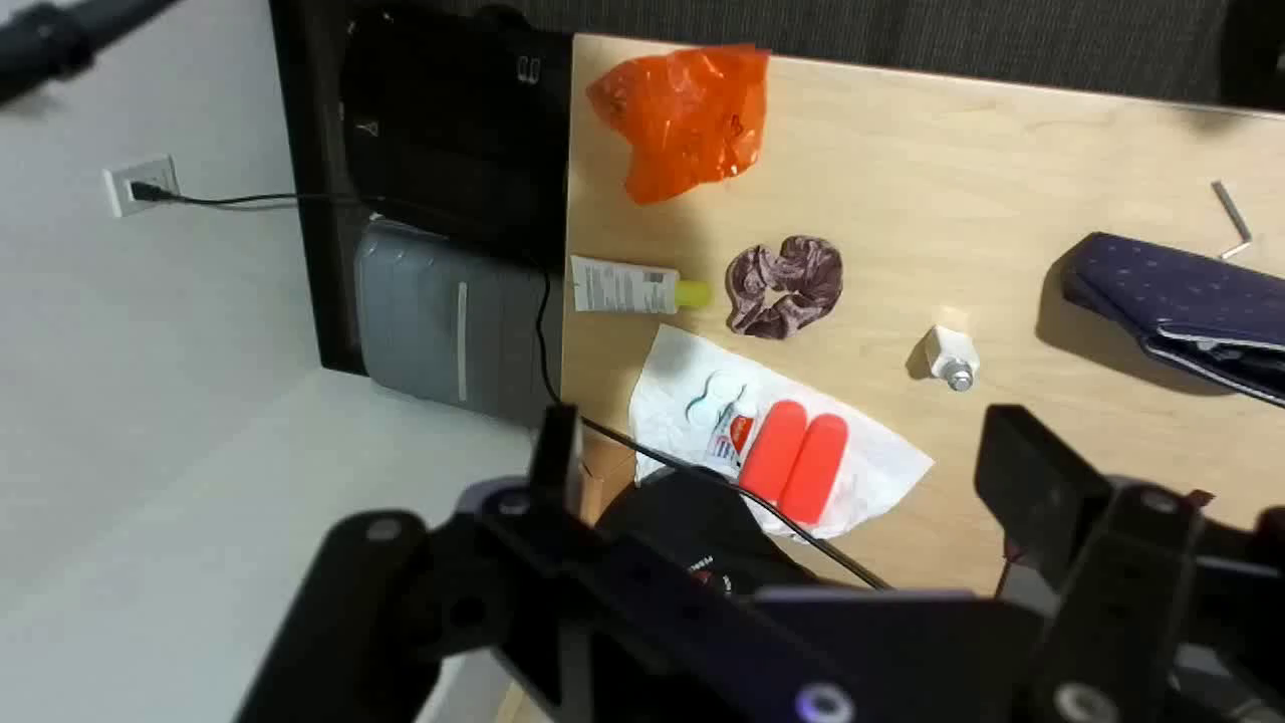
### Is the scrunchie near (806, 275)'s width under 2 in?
no

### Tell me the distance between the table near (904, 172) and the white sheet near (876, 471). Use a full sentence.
The actual distance between the table near (904, 172) and the white sheet near (876, 471) is close to 10.9 in.

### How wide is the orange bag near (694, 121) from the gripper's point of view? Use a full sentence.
The estimated width of the orange bag near (694, 121) is 4.7 in.

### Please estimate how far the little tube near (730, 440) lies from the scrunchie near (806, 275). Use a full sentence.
The distance of the little tube near (730, 440) from the scrunchie near (806, 275) is about 7.4 in.

